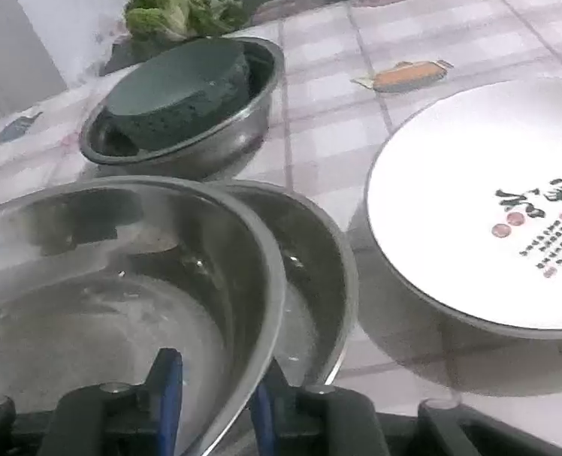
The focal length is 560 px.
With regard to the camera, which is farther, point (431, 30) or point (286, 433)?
point (431, 30)

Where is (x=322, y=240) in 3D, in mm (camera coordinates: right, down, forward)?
(21, 6, 280)

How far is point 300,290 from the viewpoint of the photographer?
288mm

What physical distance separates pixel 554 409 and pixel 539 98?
196mm

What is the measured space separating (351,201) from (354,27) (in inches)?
10.05

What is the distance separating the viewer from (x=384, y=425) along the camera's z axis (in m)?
0.091

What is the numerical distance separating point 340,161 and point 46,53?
169.1cm

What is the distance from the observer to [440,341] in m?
0.254

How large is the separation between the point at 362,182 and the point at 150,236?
0.596 feet

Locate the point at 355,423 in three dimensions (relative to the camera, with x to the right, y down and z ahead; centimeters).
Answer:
(1.2, 3.1, 8.5)

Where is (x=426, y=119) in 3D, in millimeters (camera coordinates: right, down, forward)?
(88, -65, 327)

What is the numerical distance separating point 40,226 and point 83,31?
2.010 m

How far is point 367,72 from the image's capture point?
454 millimetres

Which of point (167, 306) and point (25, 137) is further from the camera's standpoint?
point (25, 137)

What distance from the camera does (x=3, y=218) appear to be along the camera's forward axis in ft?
0.716

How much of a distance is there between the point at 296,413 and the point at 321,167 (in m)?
0.292

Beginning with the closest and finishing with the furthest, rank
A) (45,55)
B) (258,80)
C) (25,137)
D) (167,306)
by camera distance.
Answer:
1. (167,306)
2. (258,80)
3. (25,137)
4. (45,55)

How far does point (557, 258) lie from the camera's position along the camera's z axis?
257 millimetres

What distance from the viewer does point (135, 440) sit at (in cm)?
8.6

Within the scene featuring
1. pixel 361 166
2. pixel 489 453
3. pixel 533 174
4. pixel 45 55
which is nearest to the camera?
pixel 489 453

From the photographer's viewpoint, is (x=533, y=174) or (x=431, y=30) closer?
(x=533, y=174)

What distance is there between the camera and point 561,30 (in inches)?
16.49

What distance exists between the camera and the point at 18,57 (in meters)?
1.730
